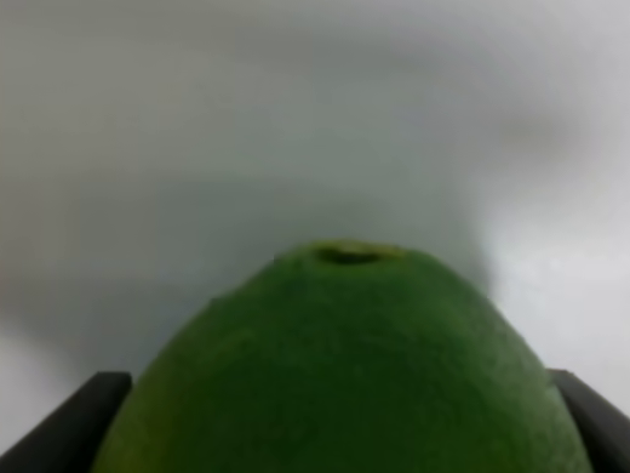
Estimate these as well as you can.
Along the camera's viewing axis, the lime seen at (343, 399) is 7.9 cm out.
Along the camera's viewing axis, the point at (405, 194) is 12.9 cm out.
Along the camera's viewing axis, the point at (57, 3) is 11.6 cm out.
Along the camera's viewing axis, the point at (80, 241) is 13.2 cm out.
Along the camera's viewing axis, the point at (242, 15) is 11.7 cm out.
